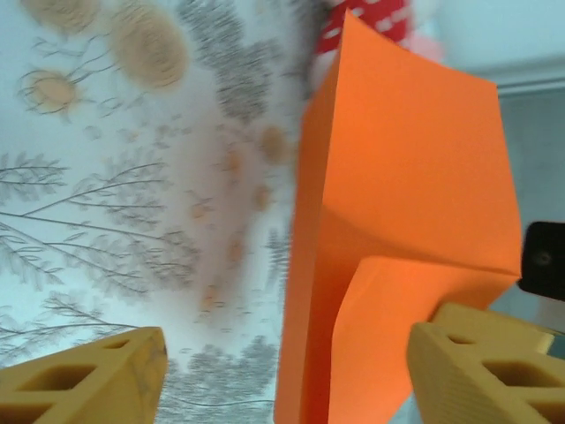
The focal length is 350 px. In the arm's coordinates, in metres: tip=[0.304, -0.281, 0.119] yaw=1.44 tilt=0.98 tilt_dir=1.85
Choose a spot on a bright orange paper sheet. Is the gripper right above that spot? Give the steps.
Bright orange paper sheet: at (407, 221)
Spot straight below the gripper: (94, 277)
Gap right in the image ≈ 0.066 m
Gap up in the image ≈ 0.026 m
Image right, in the arm's axes = (cos(yaw), sin(yaw)) = (cos(1.44), sin(1.44)) = (0.130, 0.991)
Image up, in the arm's axes = (-sin(yaw), cos(yaw)) = (-0.991, 0.130)
Move = gap right × image right + gap up × image up = 0.066 × (0.130, 0.991) + 0.026 × (-0.991, 0.130) = (-0.017, 0.069) m
New position = tip + move = (0.304, -0.281) + (-0.017, 0.069) = (0.287, -0.212) m
Length of the move = √((-0.017)² + 0.069²) = 0.071 m
Lined up (within 0.02 m)? 0.071 ≥ 0.02, so no
